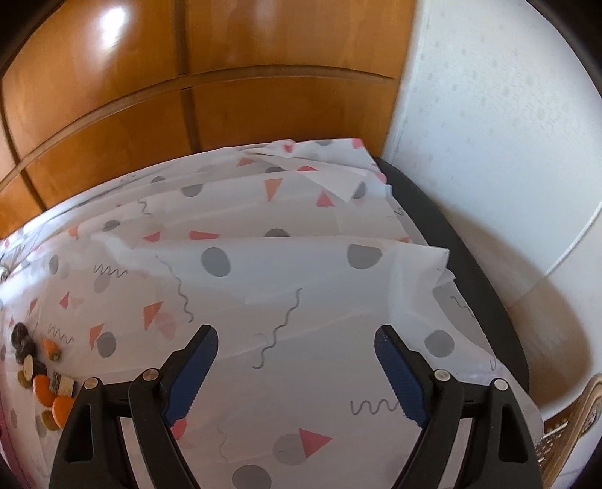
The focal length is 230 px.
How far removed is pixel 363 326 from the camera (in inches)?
7.91

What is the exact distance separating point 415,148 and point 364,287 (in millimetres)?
336

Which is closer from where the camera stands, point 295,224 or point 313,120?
point 295,224

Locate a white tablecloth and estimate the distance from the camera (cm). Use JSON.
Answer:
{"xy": [301, 271], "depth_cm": 19.9}

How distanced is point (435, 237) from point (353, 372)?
0.737 feet

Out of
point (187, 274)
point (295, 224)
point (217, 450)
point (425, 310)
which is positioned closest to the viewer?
point (217, 450)

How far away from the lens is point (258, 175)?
27.8 cm

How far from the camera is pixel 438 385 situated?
6.2 cm

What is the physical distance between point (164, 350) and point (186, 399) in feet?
0.449

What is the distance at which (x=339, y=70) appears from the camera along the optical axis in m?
0.281

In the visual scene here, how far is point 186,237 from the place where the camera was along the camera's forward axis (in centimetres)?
24.8

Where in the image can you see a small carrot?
(51, 348)

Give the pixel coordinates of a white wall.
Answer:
(508,132)

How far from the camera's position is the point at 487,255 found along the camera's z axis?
26.7cm

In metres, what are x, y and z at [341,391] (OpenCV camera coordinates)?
(0.037, 0.106, 0.168)

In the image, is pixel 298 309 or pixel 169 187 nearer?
pixel 298 309

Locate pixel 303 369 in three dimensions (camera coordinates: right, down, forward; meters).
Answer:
(0.006, 0.089, 0.178)

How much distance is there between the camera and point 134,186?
297 millimetres

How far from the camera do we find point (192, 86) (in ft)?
0.790

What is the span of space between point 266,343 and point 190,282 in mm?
98
